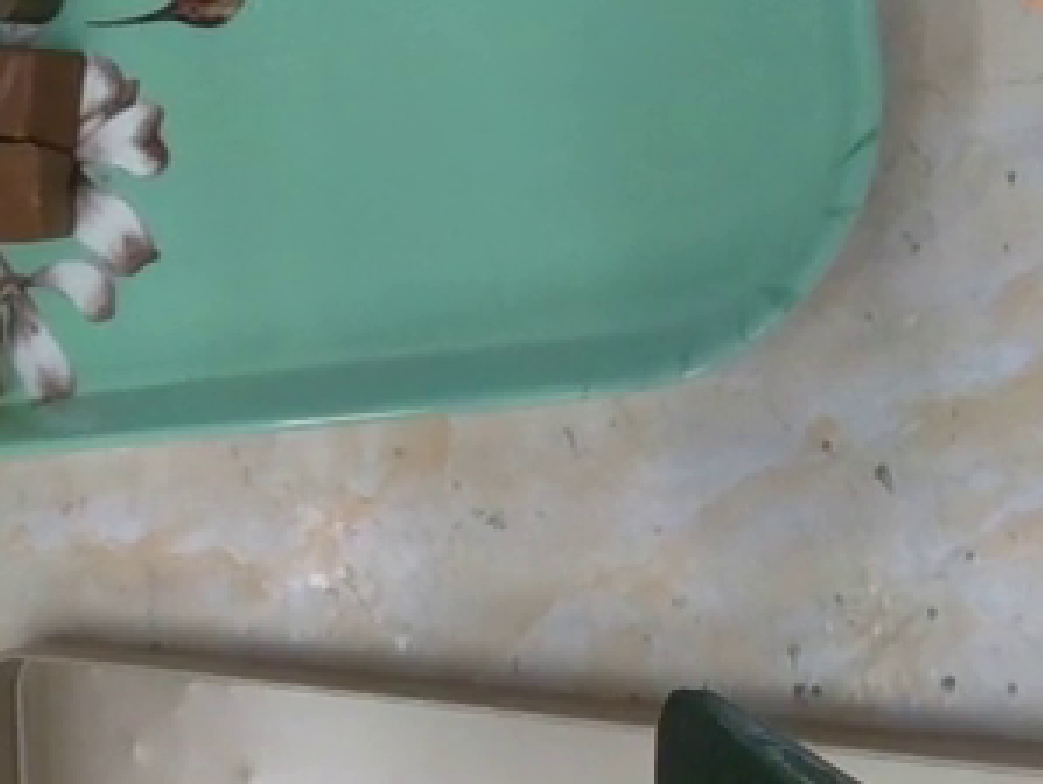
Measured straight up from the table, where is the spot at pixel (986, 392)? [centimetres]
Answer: Approximately 0.0 cm
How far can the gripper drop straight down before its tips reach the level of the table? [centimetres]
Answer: Approximately 15.0 cm
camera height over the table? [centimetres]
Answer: Approximately 27.4 cm
